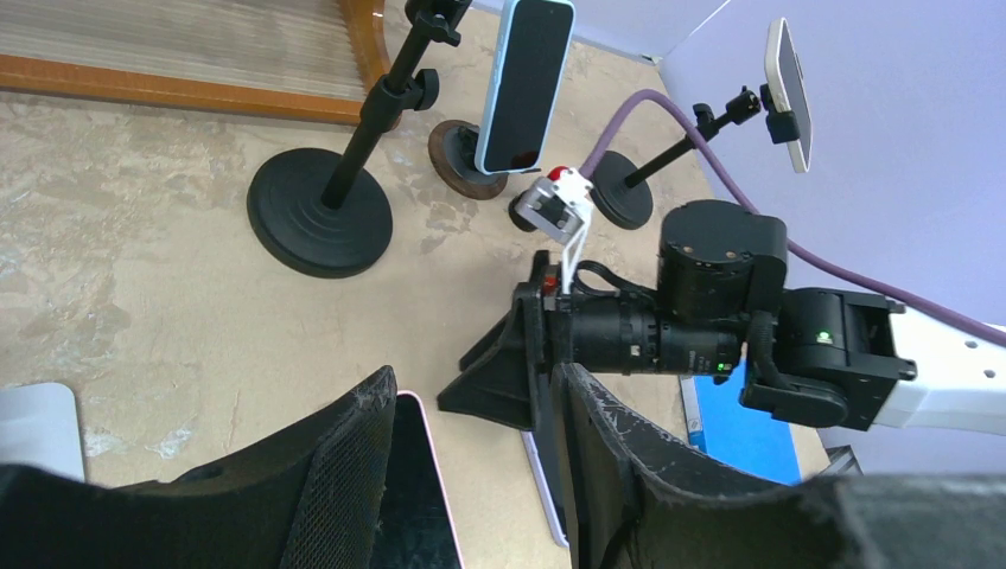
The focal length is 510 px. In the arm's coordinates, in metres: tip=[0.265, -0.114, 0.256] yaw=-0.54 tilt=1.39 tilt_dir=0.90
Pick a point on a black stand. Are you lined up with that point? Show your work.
Black stand: at (319, 208)
Going straight down, the gripper lands at: (284, 485)
Gap right in the picture ≈ -0.021 m, ignoring height (the point only appears right of the landing spot because of the viewpoint)
Gap up in the picture ≈ 0.195 m
Picture right, in the arm's axes = (cos(yaw), sin(yaw)) = (cos(-0.54), sin(-0.54)) = (0.858, -0.514)
Picture up, in the arm's axes = (-sin(yaw), cos(yaw)) = (0.514, 0.858)
Move = gap right × picture right + gap up × picture up = -0.021 × (0.858, -0.514) + 0.195 × (0.514, 0.858) = (0.082, 0.178) m
Goal = tip + move = (0.265, -0.114) + (0.082, 0.178) = (0.347, 0.064) m
Distance to move = √(0.082² + 0.178²) = 0.196 m
Lined up (within 0.02 m)? 0.196 ≥ 0.02, so no
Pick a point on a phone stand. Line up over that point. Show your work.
Phone stand: at (452, 142)
Going straight down, the gripper lands at: (284, 485)
Gap right in the picture ≈ 0.088 m
Gap up in the picture ≈ 0.333 m
Picture right, in the arm's axes = (cos(yaw), sin(yaw)) = (cos(-0.54), sin(-0.54)) = (0.858, -0.514)
Picture up, in the arm's axes = (-sin(yaw), cos(yaw)) = (0.514, 0.858)
Move = gap right × picture right + gap up × picture up = 0.088 × (0.858, -0.514) + 0.333 × (0.514, 0.858) = (0.247, 0.240) m
Goal = tip + move = (0.265, -0.114) + (0.247, 0.240) = (0.512, 0.126) m
Distance to move = √(0.247² + 0.240²) = 0.344 m
Lined up before the move (within 0.02 m)? 0.344 ≥ 0.02, so no
